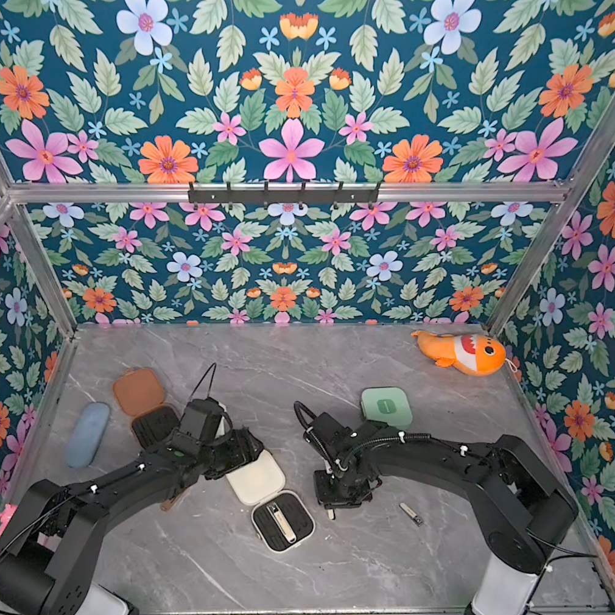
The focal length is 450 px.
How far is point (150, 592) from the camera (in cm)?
81.1
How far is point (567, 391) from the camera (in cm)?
99.5
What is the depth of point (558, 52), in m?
0.767
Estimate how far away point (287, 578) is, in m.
0.826
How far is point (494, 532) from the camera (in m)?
0.499
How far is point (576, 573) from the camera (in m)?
0.831
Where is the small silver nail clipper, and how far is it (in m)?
(414, 517), 0.887 m
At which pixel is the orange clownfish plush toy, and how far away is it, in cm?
(471, 353), 106.0 cm
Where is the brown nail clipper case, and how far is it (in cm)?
(139, 390), 107.1 cm
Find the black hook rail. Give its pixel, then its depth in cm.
(340, 195), 93.6 cm
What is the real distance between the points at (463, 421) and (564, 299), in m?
0.347
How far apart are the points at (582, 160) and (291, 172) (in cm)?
58.6
